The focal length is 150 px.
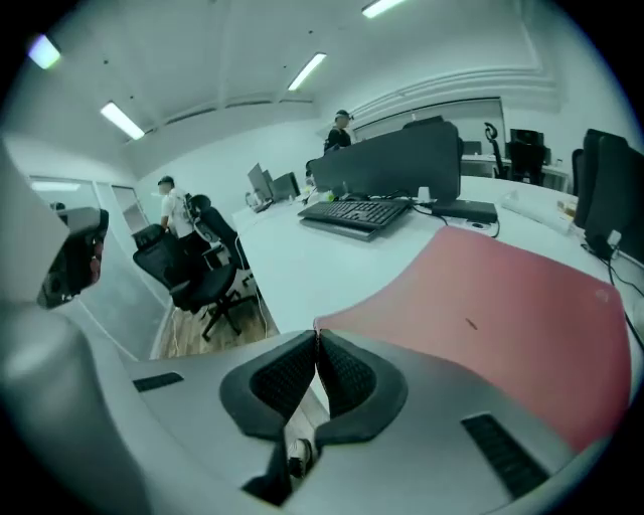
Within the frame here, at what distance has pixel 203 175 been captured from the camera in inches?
106.19

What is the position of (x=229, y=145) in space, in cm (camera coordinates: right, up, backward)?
(-213.6, 256.6, -282.5)

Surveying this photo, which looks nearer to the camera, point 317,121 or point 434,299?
point 434,299

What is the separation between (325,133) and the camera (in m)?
3.87

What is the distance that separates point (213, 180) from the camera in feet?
9.34

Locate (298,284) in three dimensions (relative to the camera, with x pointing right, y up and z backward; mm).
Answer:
(-45, -63, -307)

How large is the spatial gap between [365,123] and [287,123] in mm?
2107

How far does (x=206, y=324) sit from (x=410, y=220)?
2039 millimetres

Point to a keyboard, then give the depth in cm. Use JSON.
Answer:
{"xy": [357, 213], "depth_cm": 41.9}

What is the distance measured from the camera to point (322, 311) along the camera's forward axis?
9.15 inches

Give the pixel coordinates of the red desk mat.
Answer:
[503, 301]

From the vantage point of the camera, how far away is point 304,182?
4.03 metres

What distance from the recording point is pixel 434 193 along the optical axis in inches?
16.30

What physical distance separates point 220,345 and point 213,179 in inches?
134.71

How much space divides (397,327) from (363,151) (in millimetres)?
643

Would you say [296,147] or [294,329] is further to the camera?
[296,147]

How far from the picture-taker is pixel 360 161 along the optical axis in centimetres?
58.8

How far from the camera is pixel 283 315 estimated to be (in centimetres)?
24.7

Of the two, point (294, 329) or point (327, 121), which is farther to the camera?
point (327, 121)
